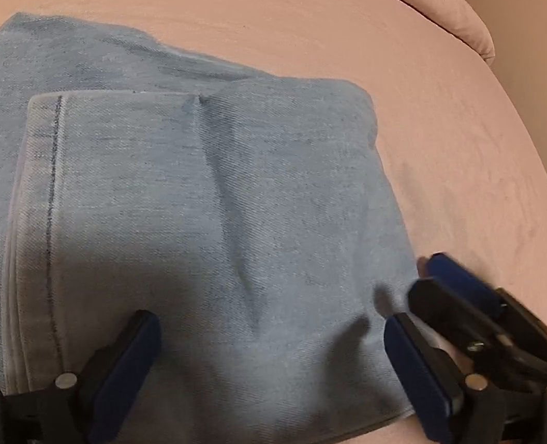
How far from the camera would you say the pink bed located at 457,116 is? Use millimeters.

298 millimetres

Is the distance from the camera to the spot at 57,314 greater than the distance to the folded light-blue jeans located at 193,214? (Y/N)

N

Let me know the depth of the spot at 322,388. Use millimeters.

111 millimetres

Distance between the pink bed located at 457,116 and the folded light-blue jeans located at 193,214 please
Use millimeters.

318 millimetres

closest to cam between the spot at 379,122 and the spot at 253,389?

the spot at 253,389

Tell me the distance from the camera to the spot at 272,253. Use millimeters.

118 millimetres

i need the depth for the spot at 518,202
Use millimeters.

305 millimetres

